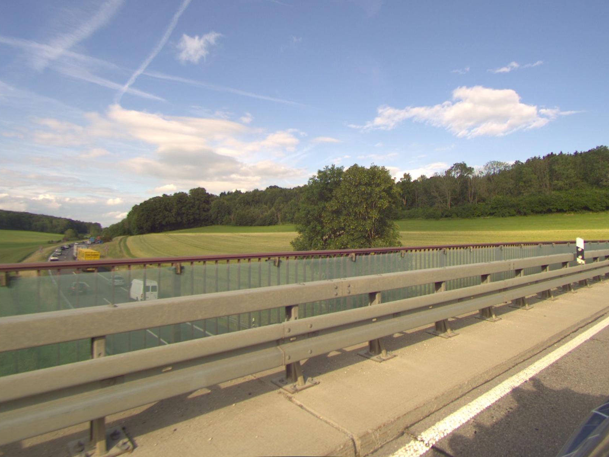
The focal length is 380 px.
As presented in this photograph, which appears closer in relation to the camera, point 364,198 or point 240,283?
point 364,198

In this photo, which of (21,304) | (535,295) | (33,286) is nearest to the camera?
(535,295)

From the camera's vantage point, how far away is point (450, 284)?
676 centimetres

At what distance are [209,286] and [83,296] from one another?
1478 cm

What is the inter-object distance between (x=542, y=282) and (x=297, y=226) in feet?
96.9

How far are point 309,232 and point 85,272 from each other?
5945cm

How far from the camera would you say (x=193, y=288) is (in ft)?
155

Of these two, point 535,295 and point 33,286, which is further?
point 33,286

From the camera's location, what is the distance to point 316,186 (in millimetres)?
34565

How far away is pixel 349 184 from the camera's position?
3224 cm

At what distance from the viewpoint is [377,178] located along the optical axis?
32494mm

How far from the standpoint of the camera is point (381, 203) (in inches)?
1240

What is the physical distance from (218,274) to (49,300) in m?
27.2

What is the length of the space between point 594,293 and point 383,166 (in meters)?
27.9

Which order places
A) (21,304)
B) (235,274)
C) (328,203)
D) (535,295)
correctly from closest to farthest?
1. (535,295)
2. (328,203)
3. (21,304)
4. (235,274)

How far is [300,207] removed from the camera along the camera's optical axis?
114 feet

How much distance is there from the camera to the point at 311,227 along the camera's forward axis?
113ft

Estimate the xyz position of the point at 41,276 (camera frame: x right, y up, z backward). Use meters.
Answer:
(-41.11, -7.18, -58.91)

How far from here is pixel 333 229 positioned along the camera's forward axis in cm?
3774

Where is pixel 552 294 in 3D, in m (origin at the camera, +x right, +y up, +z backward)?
(4.87, -1.25, -7.47)

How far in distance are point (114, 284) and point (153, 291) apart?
1687 centimetres

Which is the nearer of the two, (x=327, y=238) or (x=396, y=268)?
(x=396, y=268)

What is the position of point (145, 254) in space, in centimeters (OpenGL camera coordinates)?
(-140, -22, -333)
